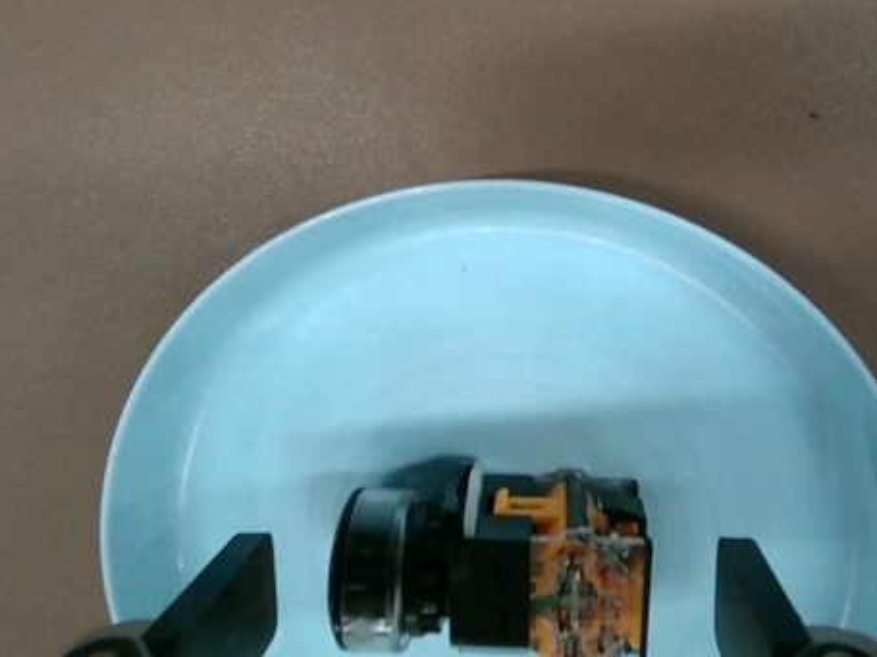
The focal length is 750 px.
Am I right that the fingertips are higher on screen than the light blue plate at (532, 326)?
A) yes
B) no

B

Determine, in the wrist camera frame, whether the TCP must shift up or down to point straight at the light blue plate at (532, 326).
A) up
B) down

A

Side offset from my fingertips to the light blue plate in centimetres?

0.8 centimetres right

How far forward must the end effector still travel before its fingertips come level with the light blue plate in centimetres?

0.7 centimetres

